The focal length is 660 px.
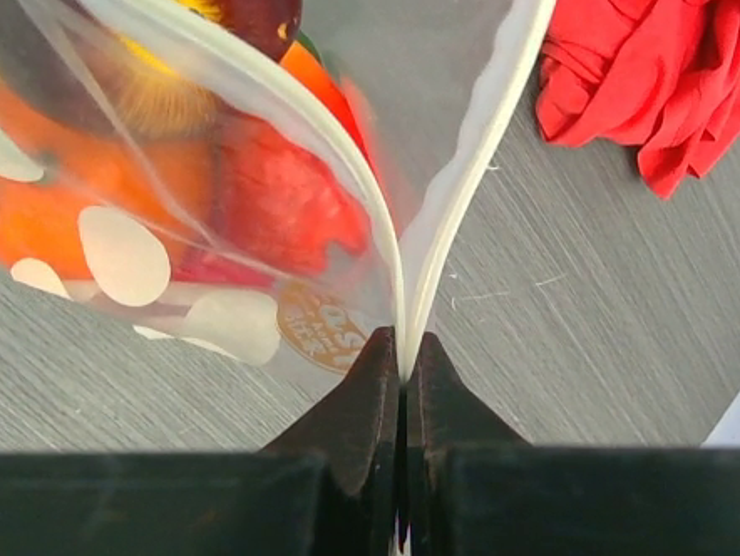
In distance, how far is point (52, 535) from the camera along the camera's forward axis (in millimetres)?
33

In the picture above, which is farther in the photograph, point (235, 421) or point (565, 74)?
point (565, 74)

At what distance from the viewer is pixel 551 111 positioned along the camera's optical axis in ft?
1.323

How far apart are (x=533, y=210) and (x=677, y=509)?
0.415 m

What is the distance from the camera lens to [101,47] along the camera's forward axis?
0.134 meters

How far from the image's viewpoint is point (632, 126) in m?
0.403

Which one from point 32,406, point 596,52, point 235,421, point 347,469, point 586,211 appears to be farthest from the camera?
point 586,211

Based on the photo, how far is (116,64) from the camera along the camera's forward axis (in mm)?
136

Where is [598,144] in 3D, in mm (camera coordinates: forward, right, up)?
(450, 161, 94)

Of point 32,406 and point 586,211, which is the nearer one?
point 32,406

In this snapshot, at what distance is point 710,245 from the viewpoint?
1.718ft

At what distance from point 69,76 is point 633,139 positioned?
366mm

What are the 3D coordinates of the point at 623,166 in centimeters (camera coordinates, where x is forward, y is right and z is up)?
(46.4, 18.4, 8.1)

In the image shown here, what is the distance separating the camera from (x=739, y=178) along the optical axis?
0.528 metres

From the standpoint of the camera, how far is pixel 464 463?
0.035 meters

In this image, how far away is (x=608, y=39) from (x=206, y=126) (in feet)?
1.058

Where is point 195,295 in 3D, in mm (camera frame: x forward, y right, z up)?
(176, -46, -5)

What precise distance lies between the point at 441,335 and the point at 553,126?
0.150 metres

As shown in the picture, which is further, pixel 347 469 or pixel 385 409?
pixel 385 409

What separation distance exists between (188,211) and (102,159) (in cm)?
2.2

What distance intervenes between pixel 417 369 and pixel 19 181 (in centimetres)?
11.1

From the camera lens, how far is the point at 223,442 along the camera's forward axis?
356 mm

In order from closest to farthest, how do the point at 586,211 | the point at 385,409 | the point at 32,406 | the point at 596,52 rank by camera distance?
the point at 385,409, the point at 32,406, the point at 596,52, the point at 586,211
